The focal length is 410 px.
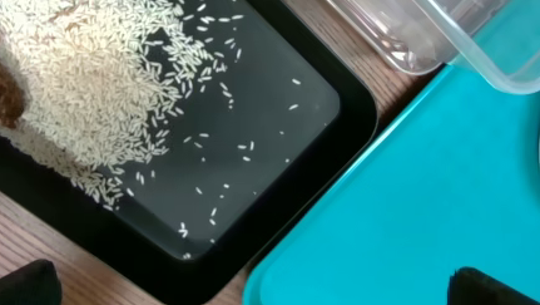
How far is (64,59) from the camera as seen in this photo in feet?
0.793

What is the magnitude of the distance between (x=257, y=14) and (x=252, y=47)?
2.0 centimetres

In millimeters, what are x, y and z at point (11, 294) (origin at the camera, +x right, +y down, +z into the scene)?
(-49, 27, 76)

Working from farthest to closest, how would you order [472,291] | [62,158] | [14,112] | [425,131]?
[425,131]
[62,158]
[14,112]
[472,291]

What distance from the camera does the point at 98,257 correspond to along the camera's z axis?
26.8cm

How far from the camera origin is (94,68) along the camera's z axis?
0.246 m

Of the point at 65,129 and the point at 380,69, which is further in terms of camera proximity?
the point at 380,69

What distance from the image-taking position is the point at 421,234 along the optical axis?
1.046ft

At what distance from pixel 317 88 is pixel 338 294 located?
16.3 cm

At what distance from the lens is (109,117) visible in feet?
0.844

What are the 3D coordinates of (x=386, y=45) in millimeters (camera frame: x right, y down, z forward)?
(77, -71, 270)

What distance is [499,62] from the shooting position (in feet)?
0.700

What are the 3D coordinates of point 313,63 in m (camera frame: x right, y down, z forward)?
(0.028, -0.058, 0.266)

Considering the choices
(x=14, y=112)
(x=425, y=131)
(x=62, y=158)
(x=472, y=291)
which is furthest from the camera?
(x=425, y=131)

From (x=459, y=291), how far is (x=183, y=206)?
0.712 feet

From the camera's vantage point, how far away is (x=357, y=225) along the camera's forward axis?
0.308 m

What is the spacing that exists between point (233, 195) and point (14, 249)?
0.157m

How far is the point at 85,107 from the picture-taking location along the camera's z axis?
25.3cm

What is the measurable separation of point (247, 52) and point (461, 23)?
0.146 meters

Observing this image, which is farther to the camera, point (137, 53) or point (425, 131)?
point (425, 131)

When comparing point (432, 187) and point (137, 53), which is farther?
point (432, 187)

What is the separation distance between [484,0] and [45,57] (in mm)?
285

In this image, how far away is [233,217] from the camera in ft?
0.959
